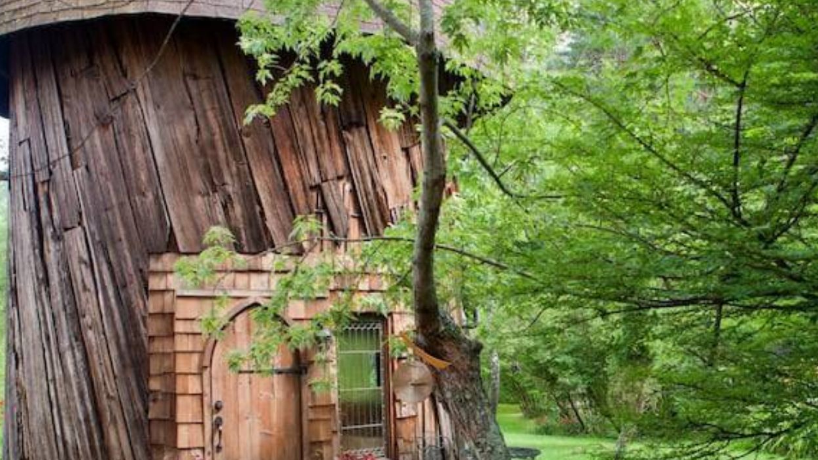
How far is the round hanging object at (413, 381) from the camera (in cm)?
628.9
